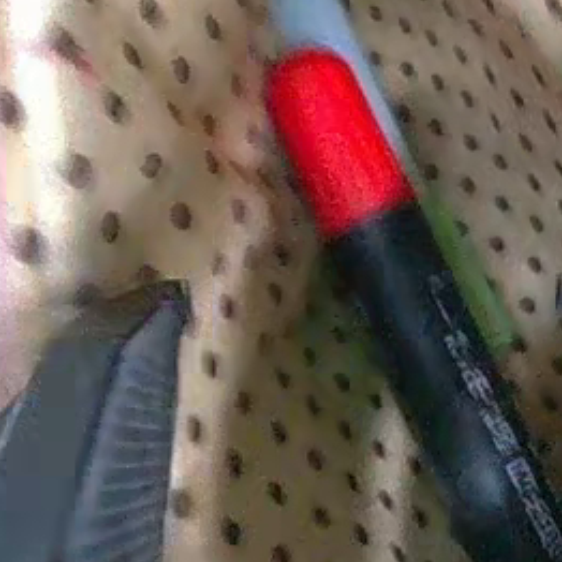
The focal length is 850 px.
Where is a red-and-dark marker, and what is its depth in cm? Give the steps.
Pixel: (382, 247)
Endpoints: (409, 418), (500, 378)
Apparent size = √((500 − 409)² + (418 − 378)²) = 99 px
Physical size ≈ 1.6 cm
Depth = focal length × physical size / apparent size = 850 × 1.6 / 99 = 13.7 cm
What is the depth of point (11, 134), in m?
0.082
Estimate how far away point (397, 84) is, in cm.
15.6
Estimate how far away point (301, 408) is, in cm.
13.2
